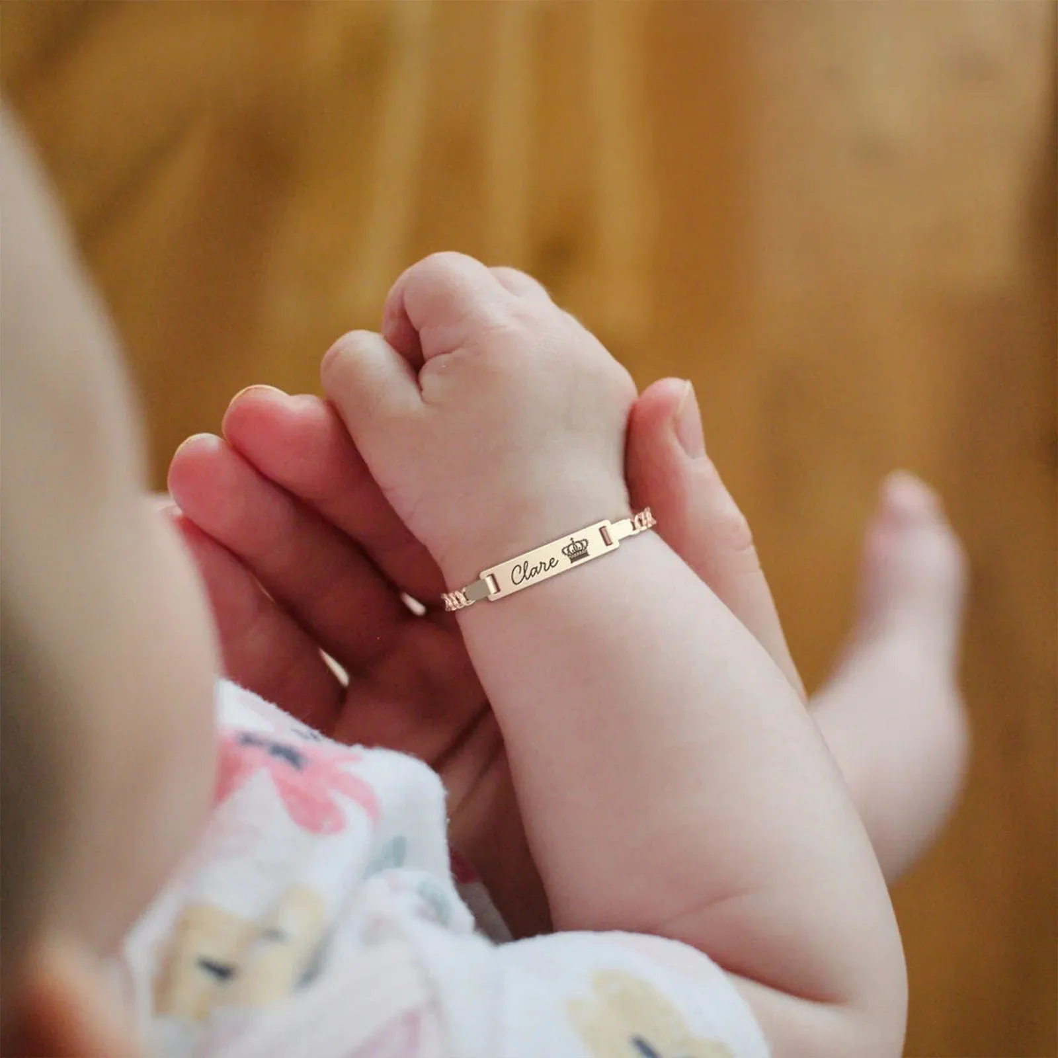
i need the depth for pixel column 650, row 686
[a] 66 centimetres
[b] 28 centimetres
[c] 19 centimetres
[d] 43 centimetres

[b] 28 centimetres

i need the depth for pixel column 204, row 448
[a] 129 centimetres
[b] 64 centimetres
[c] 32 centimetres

[c] 32 centimetres

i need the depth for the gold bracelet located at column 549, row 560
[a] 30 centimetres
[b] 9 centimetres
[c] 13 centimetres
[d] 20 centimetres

[a] 30 centimetres

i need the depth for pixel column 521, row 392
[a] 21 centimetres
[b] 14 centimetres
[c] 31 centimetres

[c] 31 centimetres

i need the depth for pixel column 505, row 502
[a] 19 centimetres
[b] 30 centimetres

[b] 30 centimetres

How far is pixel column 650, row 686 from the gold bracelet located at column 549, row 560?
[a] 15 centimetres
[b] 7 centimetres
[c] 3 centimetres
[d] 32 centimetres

[c] 3 centimetres

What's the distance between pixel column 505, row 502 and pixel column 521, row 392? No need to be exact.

2 centimetres

